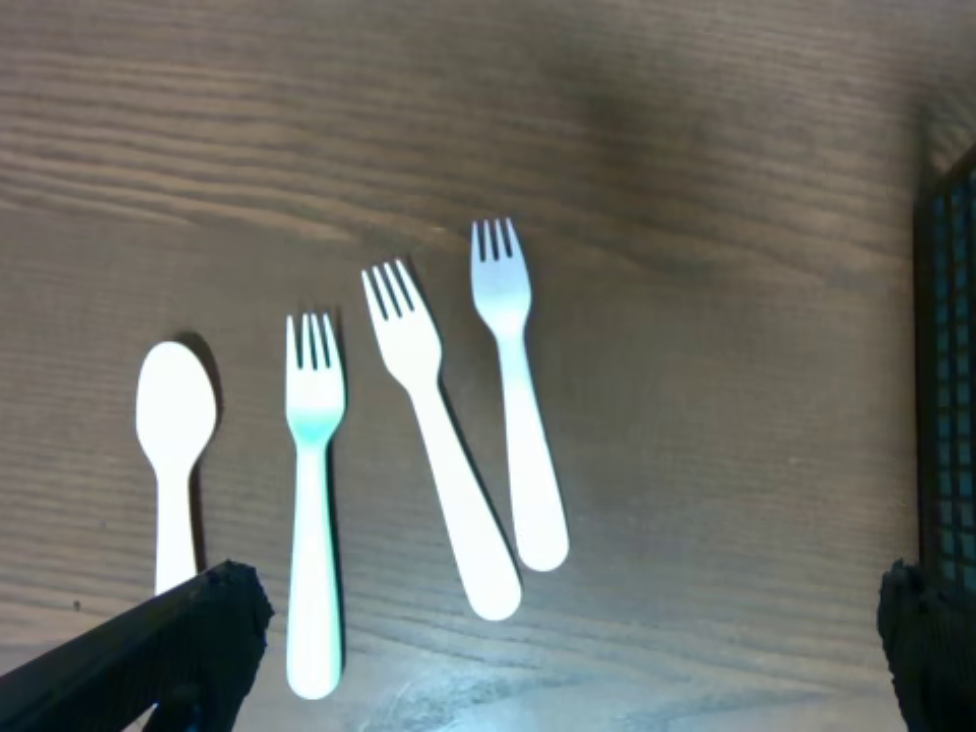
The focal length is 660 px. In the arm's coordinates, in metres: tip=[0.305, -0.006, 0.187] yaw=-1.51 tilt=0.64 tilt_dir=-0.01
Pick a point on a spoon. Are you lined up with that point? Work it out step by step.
Spoon: pixel (177, 440)
Going straight down, the gripper lands at: (541, 524)
Error right in the image ≈ -0.158 m
Error up in the image ≈ 0.035 m
Image right, in the arm's axes = (cos(yaw), sin(yaw)) = (cos(-1.51), sin(-1.51)) = (0.061, -0.998)
Image up, in the arm's axes = (-sin(yaw), cos(yaw)) = (0.998, 0.061)
Move = error right · image right + error up · image up = -0.158 · (0.061, -0.998) + 0.035 · (0.998, 0.061) = (0.025, 0.160) m
New position = tip + move = (0.305, -0.006) + (0.025, 0.160) = (0.330, 0.154) m
Length of the move = √(0.025² + 0.160²) = 0.162 m
Lined up (within 0.02 m)? 0.162 ≥ 0.02, so no
